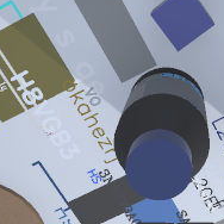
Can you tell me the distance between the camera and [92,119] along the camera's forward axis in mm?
307

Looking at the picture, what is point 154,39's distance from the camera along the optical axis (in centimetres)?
28.5

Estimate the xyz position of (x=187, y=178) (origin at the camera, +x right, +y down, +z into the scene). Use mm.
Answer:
(34, 30, 203)

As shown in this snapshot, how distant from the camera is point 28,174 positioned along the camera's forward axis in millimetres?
327

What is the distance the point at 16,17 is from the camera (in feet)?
0.96

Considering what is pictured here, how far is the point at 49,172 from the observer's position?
0.32 metres

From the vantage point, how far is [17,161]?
0.33 m

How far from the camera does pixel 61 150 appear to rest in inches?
12.51

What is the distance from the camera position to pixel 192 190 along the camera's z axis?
31.3cm

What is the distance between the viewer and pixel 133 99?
0.24 meters
